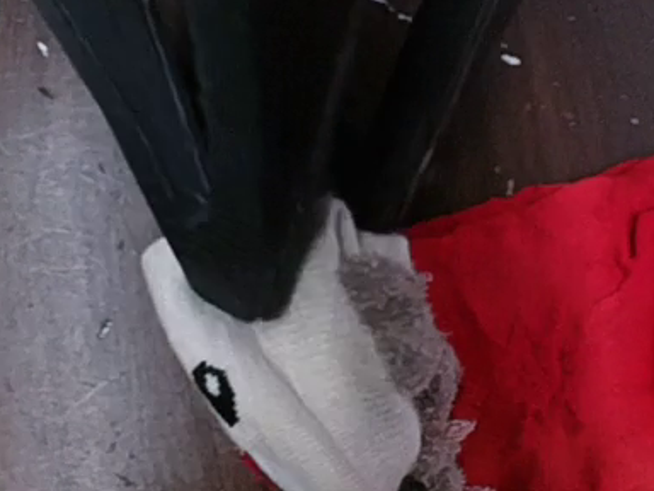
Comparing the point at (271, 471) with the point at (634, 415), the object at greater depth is the point at (634, 415).
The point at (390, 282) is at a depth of 9.4 centimetres.
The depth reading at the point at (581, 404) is 11.5 centimetres.
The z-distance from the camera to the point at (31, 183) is 10.9 centimetres.
